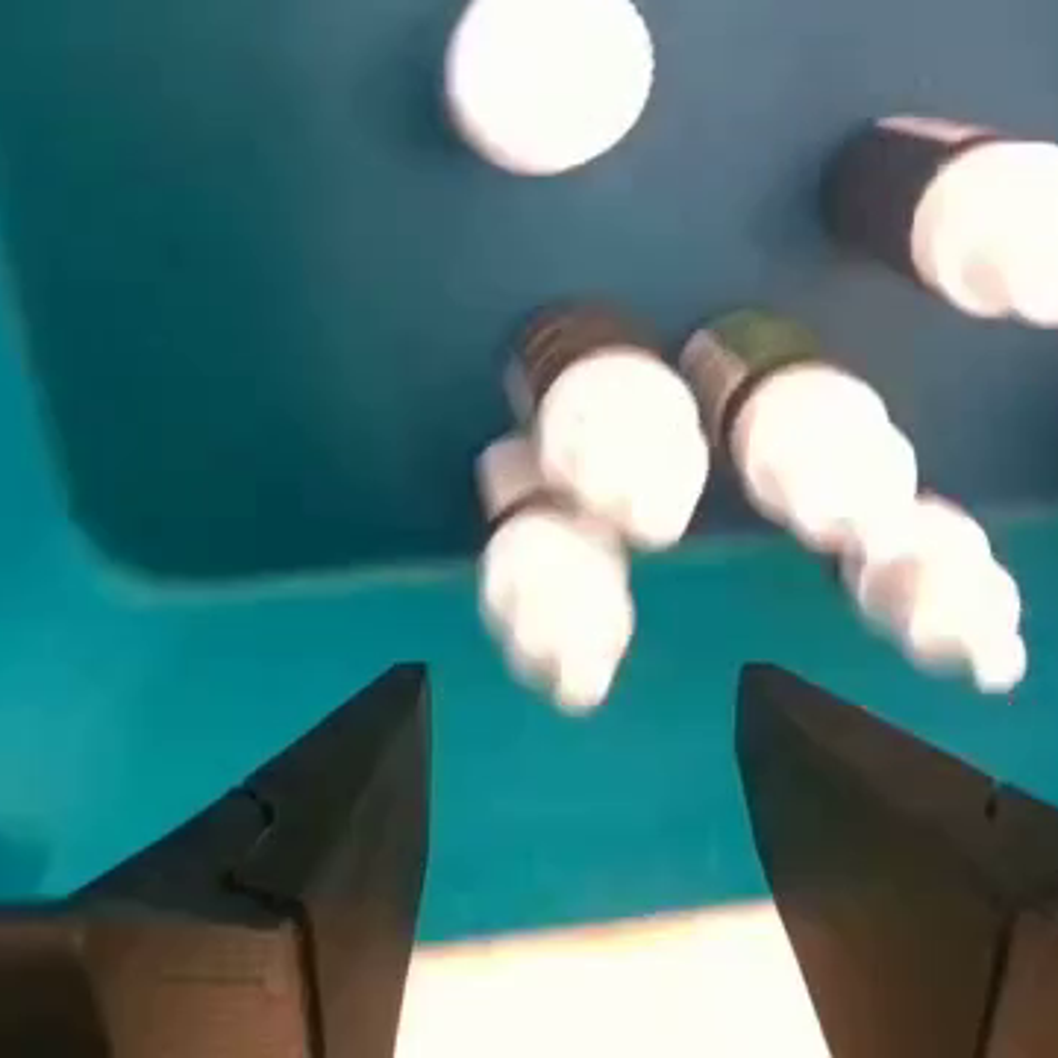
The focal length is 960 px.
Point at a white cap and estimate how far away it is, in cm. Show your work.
Pixel: (545, 57)
Edges: (448, 88), (648, 88)
Span in the image = 648 - 448 = 200 px
True span ≈ 1.9 cm
Distance from the camera = focal length * true span / span in the image = 960 * 1.9 / 200 = 9.1 cm
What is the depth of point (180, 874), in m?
0.062
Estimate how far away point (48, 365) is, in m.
0.133
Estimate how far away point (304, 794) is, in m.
0.074
